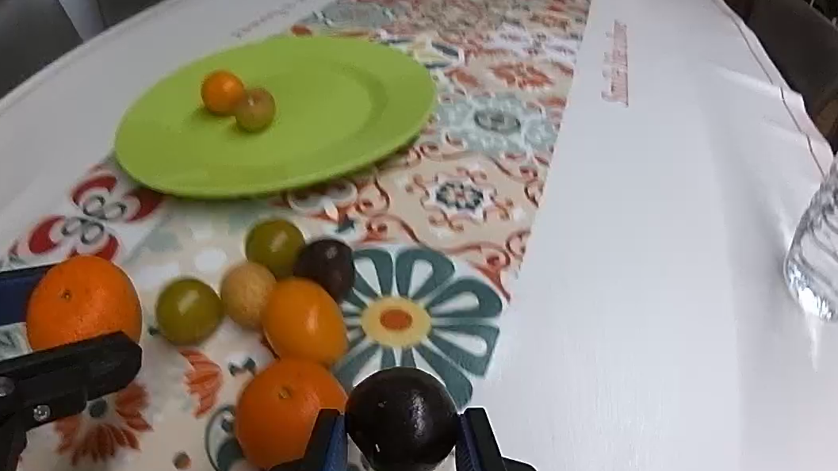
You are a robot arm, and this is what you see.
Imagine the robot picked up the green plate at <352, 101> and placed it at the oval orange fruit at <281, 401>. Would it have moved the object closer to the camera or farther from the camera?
Closer
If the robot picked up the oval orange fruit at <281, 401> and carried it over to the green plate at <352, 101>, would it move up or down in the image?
Up
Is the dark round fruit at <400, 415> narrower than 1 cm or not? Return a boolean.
False
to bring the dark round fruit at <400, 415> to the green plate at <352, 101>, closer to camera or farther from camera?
Farther
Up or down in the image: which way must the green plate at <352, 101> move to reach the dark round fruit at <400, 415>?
Down
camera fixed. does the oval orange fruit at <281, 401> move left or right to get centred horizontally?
Right
